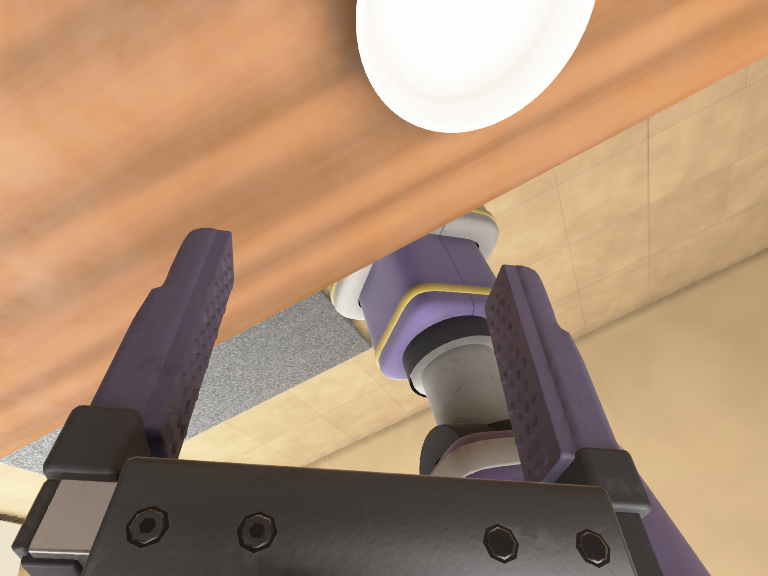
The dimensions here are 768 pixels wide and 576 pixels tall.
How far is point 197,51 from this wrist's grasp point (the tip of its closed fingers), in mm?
170

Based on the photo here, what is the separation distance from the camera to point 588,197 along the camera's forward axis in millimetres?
1601

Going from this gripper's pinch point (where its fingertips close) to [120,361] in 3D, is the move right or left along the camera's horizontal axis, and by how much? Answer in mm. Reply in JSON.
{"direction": "left", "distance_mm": 42}

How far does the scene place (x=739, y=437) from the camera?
1.77 m

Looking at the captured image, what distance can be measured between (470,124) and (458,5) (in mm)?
57

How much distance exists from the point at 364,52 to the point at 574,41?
0.10 m

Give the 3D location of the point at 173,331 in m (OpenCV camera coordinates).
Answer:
(-0.040, 0.008, 0.093)

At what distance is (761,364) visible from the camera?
1871 millimetres

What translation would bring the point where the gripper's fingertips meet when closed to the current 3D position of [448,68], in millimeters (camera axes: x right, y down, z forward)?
(38, -110, 126)

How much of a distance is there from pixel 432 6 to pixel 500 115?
6.2 centimetres

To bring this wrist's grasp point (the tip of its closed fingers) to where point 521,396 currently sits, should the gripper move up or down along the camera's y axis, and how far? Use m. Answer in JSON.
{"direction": "down", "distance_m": 0.028}

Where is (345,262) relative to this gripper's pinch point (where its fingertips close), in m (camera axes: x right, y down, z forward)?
(-0.023, -0.014, 0.222)

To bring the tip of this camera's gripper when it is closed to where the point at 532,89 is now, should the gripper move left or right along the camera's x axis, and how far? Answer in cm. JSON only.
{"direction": "right", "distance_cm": 7.9}

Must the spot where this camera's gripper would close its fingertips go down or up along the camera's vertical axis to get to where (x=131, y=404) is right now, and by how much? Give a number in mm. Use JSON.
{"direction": "down", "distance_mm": 24}

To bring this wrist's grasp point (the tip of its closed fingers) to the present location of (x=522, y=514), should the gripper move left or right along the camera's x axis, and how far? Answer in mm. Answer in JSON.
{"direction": "right", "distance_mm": 24}

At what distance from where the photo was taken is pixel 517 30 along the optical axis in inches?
9.79

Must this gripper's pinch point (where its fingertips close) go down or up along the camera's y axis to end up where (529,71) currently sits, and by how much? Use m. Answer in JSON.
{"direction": "up", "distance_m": 0.105}

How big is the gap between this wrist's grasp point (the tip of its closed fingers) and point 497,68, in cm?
18.0

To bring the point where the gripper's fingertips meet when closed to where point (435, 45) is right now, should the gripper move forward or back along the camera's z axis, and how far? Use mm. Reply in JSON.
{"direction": "forward", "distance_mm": 119}

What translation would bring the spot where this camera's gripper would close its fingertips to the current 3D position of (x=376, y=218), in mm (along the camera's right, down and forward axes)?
(-1, -43, 201)
